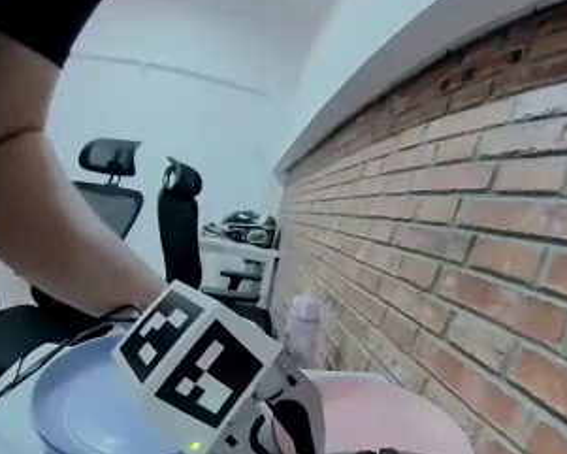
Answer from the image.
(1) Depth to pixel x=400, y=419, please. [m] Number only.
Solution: 0.318
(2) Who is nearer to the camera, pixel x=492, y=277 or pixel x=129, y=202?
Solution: pixel x=492, y=277
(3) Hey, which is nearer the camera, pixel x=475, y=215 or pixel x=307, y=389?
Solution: pixel x=307, y=389
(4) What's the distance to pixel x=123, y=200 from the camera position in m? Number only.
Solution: 1.374
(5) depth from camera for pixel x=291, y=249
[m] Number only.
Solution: 1.835
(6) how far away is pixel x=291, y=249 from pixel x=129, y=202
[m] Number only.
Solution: 0.931
